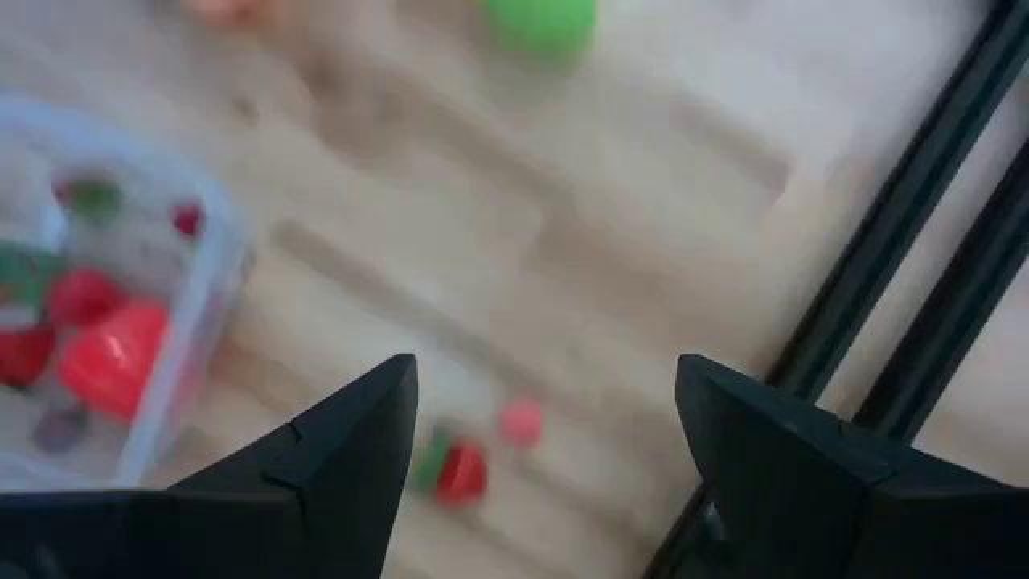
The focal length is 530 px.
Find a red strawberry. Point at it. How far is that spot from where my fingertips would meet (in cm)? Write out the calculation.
Where the fingertips would meet: at (564, 378), depth ~ 10.9 cm
Red strawberry: at (26, 344), depth ~ 27.5 cm
Forward = object depth - fingertip depth = 27.5 - 10.9 = 16.6 cm
Right of the fingertips ~ -26.8 cm
Down from the fingertips ~ 1.1 cm
Total distance = sqrt(forward**2 + right**2 + down**2) = sqrt(16.6**2 + (-26.8)**2 + 1.1**2) = 31.5 cm
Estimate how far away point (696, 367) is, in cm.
10.0
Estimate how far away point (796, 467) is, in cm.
7.1
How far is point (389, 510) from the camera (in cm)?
8.7
